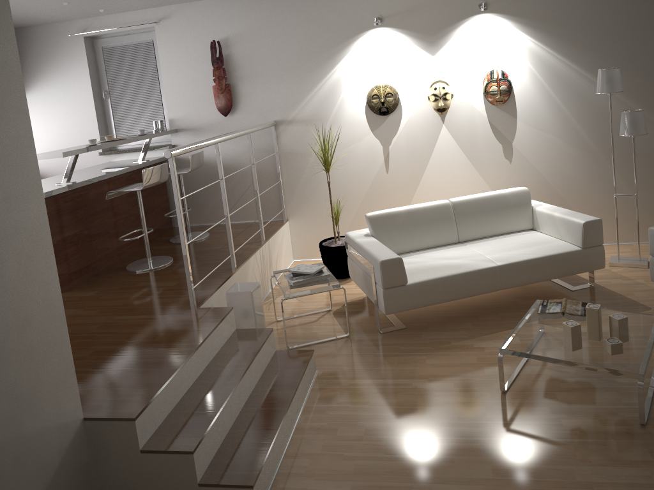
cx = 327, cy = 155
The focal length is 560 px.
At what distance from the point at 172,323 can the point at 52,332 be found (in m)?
1.16

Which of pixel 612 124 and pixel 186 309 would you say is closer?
pixel 186 309

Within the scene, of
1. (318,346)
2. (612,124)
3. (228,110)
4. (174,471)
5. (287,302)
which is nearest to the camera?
(174,471)

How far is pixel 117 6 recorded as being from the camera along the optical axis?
5538 mm

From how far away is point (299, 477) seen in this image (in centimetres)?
260

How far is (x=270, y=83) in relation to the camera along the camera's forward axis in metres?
5.70

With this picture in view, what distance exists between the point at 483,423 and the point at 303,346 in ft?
4.74

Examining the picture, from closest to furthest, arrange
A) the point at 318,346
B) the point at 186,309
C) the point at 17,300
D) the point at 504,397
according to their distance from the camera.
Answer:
1. the point at 17,300
2. the point at 504,397
3. the point at 186,309
4. the point at 318,346

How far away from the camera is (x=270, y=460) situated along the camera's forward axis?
8.50 ft

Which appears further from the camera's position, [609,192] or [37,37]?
[37,37]

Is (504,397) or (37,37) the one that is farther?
(37,37)

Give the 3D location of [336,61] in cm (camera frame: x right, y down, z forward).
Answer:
(9, -93, 555)

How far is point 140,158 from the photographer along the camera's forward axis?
5.69 meters

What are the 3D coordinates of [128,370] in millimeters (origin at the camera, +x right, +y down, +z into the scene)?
(-1024, 1106, 2877)

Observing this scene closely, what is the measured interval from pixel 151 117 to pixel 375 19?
2.71 metres

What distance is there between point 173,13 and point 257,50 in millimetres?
981

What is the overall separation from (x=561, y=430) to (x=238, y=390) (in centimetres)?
162

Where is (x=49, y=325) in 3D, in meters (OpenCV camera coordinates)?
(-1.15, 0.70, 2.32)

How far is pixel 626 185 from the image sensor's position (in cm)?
519

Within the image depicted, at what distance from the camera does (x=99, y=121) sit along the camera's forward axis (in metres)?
6.19

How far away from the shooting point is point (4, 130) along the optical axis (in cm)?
218

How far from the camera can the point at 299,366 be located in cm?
333

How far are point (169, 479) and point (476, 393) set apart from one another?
5.44ft
